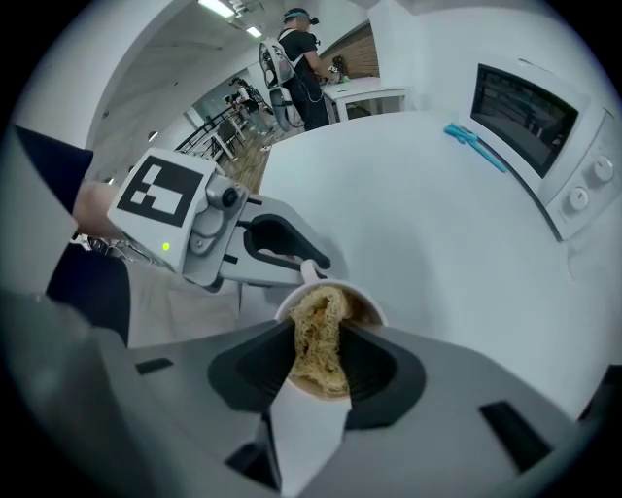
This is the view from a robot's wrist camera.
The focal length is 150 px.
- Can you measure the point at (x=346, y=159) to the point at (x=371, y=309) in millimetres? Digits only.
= 330
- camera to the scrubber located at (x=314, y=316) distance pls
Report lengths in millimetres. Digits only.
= 108
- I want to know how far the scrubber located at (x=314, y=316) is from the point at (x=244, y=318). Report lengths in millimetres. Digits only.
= 163
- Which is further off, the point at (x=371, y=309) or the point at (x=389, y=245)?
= point at (x=389, y=245)
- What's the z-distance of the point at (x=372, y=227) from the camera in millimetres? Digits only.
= 217
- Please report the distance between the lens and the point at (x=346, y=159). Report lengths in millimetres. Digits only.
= 312
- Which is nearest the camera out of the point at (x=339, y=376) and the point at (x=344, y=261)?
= point at (x=339, y=376)
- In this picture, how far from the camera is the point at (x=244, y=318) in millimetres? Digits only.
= 207
